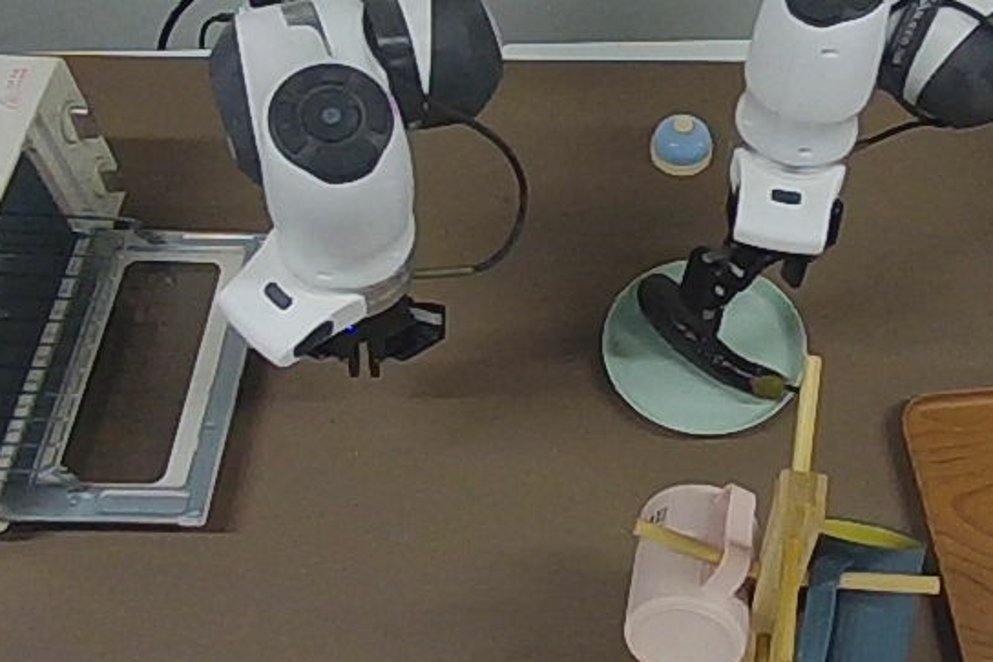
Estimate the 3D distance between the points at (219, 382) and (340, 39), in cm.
40.5
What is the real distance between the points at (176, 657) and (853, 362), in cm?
60.9
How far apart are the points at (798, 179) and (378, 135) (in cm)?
30.1
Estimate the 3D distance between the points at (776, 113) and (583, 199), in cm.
41.4
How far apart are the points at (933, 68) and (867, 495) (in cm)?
37.7
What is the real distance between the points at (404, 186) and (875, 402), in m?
0.511
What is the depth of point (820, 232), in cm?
77.8
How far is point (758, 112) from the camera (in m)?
0.748
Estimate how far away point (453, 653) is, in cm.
86.7
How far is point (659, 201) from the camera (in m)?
1.133
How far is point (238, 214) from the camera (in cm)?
110.8
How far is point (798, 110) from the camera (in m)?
0.739
